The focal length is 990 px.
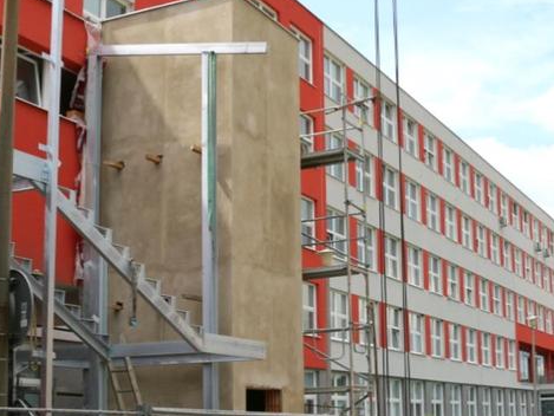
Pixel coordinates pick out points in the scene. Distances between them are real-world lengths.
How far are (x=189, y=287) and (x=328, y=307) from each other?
54.5 feet

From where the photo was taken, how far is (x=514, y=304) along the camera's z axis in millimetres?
54764

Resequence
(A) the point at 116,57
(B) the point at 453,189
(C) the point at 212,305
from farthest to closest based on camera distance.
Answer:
(B) the point at 453,189 > (A) the point at 116,57 > (C) the point at 212,305

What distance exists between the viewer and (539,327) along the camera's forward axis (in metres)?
59.0

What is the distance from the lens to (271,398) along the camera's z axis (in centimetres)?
1602

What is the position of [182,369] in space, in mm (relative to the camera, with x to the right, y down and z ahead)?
(-1427, 2442, 15053)

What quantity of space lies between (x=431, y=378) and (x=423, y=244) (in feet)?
18.9

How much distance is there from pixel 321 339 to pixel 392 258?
1248 centimetres

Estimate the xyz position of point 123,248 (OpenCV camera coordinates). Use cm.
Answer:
(-211, 57, 1395)

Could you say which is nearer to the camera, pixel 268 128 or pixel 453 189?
pixel 268 128

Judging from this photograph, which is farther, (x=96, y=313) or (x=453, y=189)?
(x=453, y=189)

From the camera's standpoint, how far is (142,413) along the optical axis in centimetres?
780

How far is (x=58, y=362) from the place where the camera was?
1416 cm

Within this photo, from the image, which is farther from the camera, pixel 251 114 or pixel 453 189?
pixel 453 189

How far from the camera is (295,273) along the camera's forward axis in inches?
663

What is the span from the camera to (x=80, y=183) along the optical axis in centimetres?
1674

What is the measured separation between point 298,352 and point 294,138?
3755mm

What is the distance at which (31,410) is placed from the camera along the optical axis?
6.85 m

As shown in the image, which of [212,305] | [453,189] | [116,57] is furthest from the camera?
[453,189]

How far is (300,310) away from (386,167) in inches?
947

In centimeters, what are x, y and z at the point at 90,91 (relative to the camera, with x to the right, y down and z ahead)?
(-304, -189, 1682)

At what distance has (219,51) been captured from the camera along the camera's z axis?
1529 cm

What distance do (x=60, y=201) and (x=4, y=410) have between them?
5.31m
